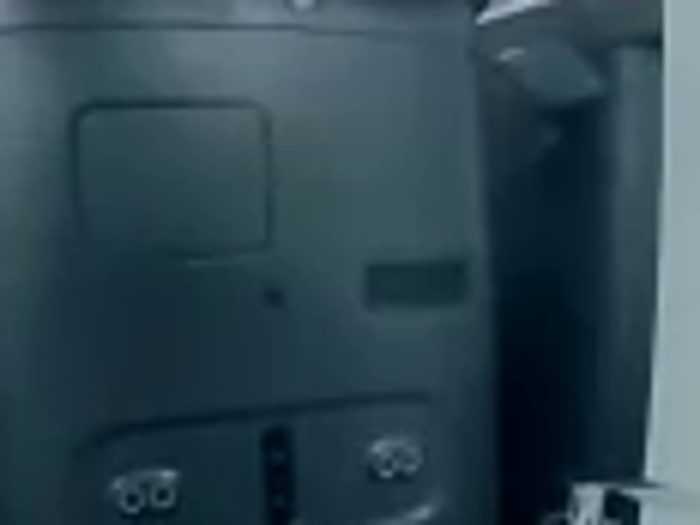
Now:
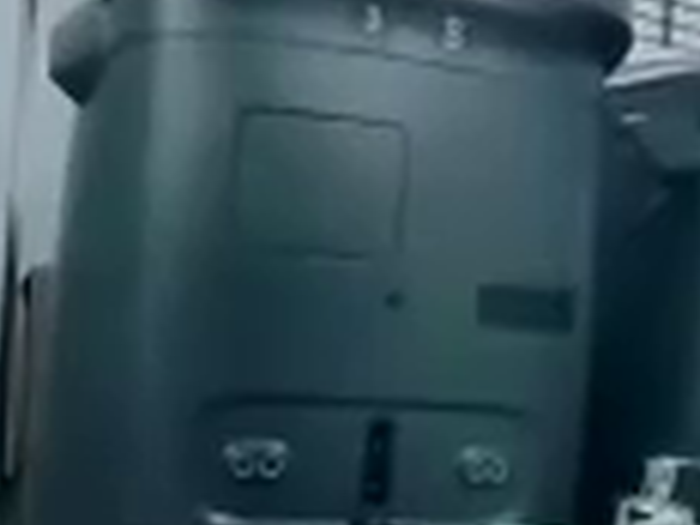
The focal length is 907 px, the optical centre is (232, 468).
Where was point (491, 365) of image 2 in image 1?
[388, 350]
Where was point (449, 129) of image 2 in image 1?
[311, 99]
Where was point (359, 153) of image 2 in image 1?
[214, 139]
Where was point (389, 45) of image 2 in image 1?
[232, 14]
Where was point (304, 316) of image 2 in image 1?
[176, 329]
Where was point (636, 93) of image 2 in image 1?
[509, 27]
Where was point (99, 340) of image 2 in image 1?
out of view
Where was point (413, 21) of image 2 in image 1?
out of view
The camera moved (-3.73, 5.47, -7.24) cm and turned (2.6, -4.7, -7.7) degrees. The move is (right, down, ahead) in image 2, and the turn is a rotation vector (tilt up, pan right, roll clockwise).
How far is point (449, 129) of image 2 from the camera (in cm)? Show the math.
Same point in image 1: (311, 99)
Lens distortion: too large to triangulate
Depth ≈ 79.3 cm
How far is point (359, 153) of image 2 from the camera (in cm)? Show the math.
Same point in image 1: (214, 139)
Lens distortion: too large to triangulate
Depth ≈ 77.8 cm
